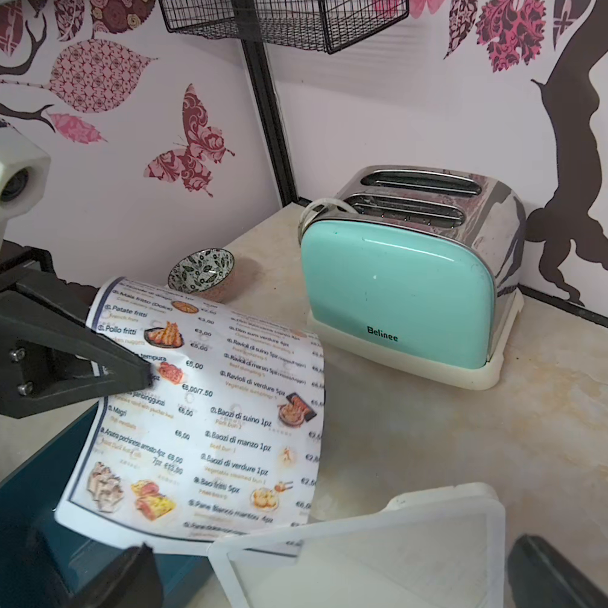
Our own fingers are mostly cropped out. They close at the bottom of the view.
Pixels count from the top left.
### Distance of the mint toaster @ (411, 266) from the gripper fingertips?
0.372 meters

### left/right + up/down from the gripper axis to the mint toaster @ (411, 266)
right: 0.079 meters; down: 0.046 meters

